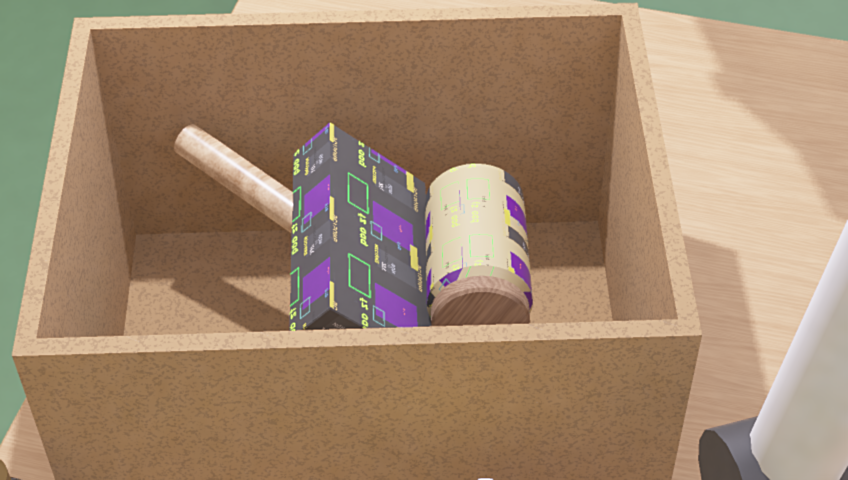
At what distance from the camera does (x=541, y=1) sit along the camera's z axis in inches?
55.95

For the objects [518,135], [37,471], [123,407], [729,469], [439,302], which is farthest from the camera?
[518,135]

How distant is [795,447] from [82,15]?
2068 millimetres

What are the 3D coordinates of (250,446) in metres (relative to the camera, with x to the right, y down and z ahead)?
(-0.109, 0.130, 0.949)

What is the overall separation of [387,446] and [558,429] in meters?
0.108

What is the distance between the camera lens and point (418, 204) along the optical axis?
3.566 feet

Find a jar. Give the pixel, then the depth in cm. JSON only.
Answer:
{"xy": [477, 249], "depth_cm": 99.7}

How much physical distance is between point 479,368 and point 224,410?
0.520 feet

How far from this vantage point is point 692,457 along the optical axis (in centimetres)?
108.3

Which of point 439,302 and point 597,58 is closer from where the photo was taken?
point 439,302

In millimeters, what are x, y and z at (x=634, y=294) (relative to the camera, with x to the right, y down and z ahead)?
(146, 38, 1049)

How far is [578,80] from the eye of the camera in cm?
111.5

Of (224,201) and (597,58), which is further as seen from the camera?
(224,201)

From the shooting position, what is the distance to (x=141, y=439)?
3.082 ft

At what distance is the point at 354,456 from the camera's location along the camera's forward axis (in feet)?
3.154

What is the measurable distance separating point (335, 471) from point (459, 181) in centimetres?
22.1

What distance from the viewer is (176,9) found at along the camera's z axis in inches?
104.06

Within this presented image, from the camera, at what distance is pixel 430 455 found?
96.3 centimetres
